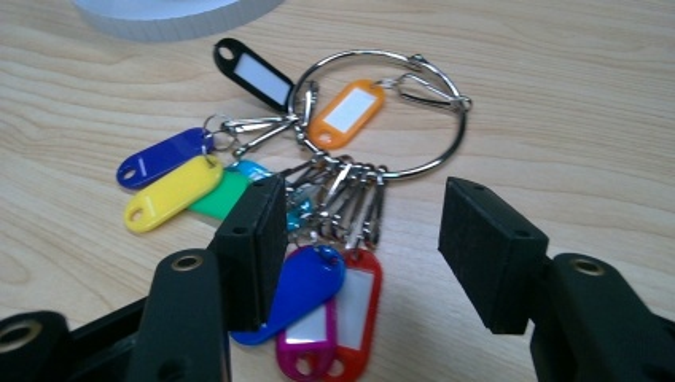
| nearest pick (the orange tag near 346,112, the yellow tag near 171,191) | yellow tag |
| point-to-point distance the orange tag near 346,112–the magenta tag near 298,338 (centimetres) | 11 |
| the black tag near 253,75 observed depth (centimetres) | 17 |
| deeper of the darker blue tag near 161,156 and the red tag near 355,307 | darker blue tag |
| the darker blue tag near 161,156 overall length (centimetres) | 4 |
